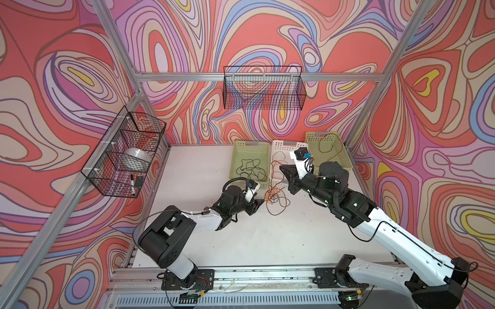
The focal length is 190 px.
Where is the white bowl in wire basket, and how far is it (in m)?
(133, 157), 0.708 m
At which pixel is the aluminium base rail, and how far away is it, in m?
(122, 280), 0.748 m
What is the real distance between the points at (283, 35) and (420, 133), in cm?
68.8
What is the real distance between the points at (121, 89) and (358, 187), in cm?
127.4
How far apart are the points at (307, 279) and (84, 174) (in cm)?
88.5
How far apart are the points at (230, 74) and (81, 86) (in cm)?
57.7
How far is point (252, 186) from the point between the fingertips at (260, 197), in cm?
13.8
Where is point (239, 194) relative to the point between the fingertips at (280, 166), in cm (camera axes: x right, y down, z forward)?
-14.6, 10.6, 4.8
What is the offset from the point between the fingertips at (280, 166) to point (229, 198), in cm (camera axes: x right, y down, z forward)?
-18.2, 11.7, 2.5
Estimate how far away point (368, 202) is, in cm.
48.4
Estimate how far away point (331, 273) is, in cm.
75.6
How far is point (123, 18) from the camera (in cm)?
74.9
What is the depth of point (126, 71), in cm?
87.2
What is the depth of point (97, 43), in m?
0.713
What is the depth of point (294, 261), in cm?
79.8
